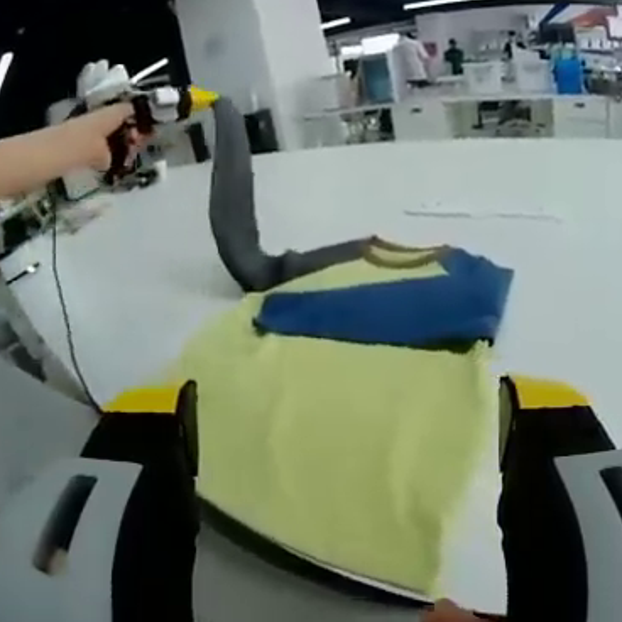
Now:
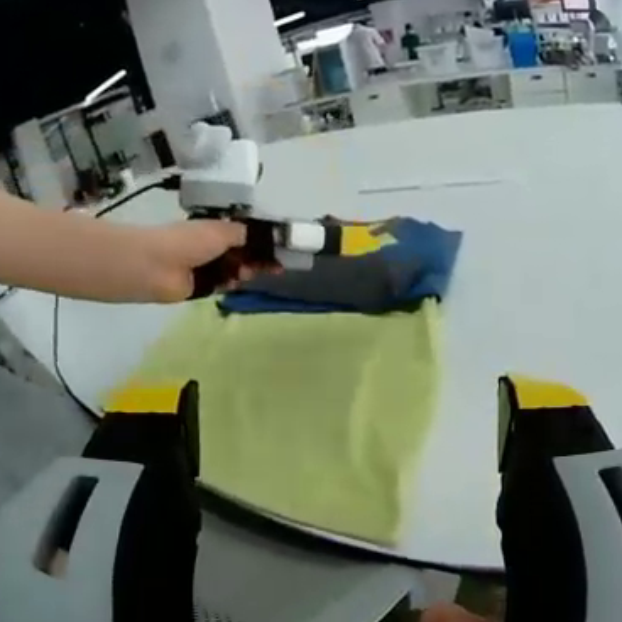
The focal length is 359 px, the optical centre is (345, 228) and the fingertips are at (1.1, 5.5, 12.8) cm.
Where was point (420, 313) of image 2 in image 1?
[470, 355]
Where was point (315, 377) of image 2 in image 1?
[354, 412]
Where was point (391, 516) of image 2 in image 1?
[432, 564]
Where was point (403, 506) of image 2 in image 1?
[444, 555]
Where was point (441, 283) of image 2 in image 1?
[493, 325]
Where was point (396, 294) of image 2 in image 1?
[444, 331]
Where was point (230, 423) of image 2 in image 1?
[262, 455]
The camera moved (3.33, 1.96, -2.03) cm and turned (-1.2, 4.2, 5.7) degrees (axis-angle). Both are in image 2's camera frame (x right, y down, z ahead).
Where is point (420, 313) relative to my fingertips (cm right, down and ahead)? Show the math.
Same point in image 1: (470, 355)
Lens distortion: too large to triangulate
Depth ~ 35.6 cm
Right of the camera ~ 7.6 cm
Down from the camera ~ 8.8 cm
From the fingertips = (right, down, depth) - fingertips = (7.6, 8.8, 35.6) - (1.1, 5.5, 12.8) = (6.5, 3.3, 22.8) cm
Between the fingers? no
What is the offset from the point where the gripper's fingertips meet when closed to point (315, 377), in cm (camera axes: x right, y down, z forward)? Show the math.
Same point in image 1: (354, 412)
Lens distortion: too large to triangulate
Depth ~ 31.8 cm
Right of the camera ~ -2.9 cm
Down from the camera ~ 14.2 cm
From the fingertips = (right, down, depth) - fingertips = (-2.9, 14.2, 31.8) - (1.1, 5.5, 12.8) = (-4.0, 8.7, 19.0) cm
Between the fingers? no
